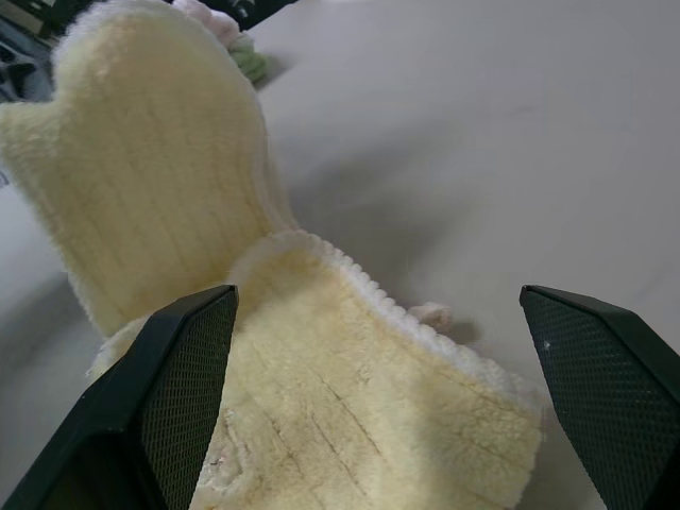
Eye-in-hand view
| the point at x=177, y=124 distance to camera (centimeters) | 18.5 |
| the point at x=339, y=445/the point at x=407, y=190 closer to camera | point at x=339, y=445 |
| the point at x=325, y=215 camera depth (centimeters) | 24.7 |
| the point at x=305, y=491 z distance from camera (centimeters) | 13.1 |
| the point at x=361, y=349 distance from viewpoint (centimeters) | 16.2 |
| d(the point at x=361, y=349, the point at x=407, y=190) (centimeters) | 11.4 |
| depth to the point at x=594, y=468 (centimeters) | 7.4 |
